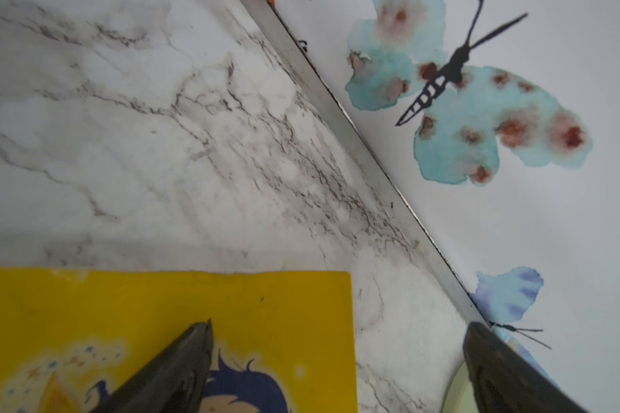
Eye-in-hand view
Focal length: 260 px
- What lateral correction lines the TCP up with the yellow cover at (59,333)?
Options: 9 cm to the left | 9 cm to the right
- 9 cm to the left
